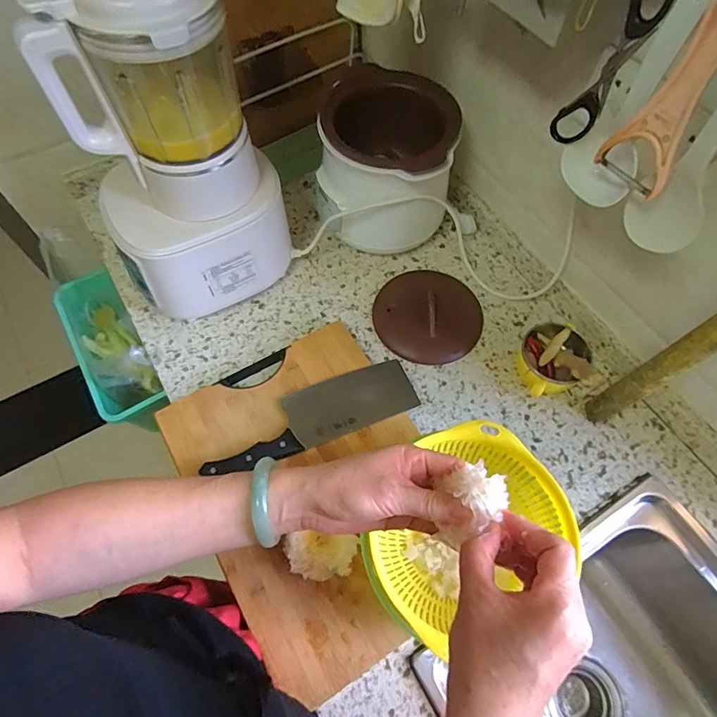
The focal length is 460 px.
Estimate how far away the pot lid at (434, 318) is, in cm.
72.0
